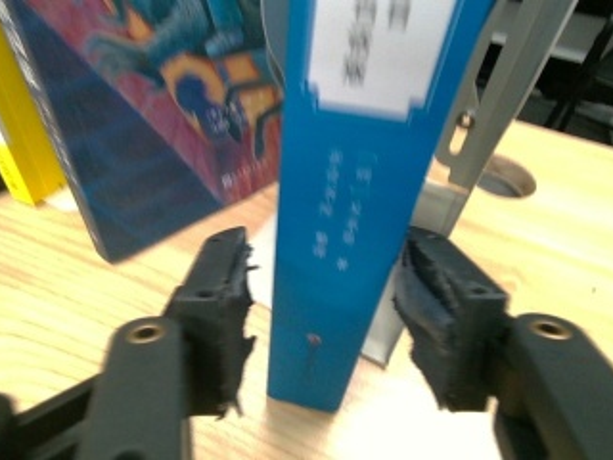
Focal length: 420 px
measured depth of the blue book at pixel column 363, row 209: 9 cm
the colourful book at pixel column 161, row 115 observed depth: 18 cm
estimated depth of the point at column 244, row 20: 19 cm
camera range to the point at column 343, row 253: 10 cm
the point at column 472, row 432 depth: 16 cm
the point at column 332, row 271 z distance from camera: 10 cm
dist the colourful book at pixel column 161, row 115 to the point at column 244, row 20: 6 cm
